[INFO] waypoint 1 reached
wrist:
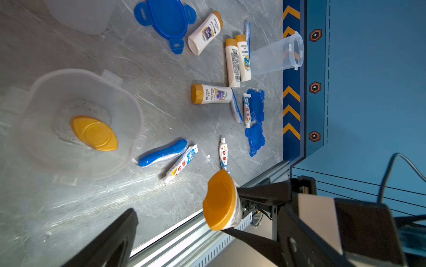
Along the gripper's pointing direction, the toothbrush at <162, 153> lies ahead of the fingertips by 18.0 cm.
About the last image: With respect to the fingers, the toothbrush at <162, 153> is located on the left.
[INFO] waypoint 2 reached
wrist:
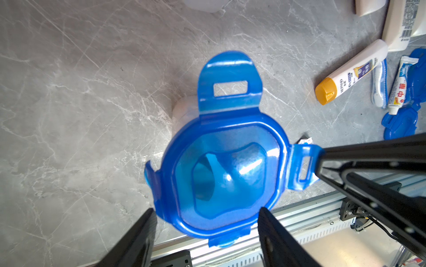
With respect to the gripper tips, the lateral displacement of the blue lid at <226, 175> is 1.1 cm right.
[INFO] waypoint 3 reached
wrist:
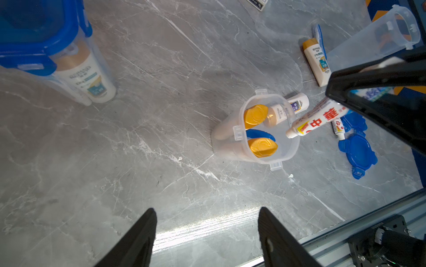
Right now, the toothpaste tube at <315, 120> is 14.8 cm from the gripper tips.
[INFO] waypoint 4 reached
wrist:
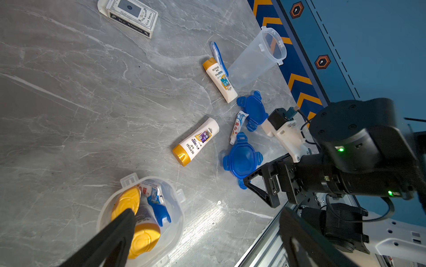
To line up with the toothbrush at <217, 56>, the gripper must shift right.
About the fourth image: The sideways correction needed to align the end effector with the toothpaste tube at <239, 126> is 8.2 cm right.
